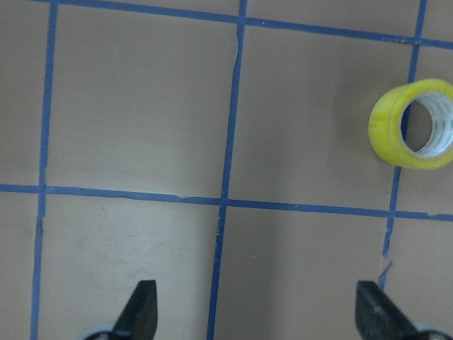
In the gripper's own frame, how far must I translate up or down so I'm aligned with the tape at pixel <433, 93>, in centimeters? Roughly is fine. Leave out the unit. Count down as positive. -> -13
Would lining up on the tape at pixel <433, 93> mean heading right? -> yep
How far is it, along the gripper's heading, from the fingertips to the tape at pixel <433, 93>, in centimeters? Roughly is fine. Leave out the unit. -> 27
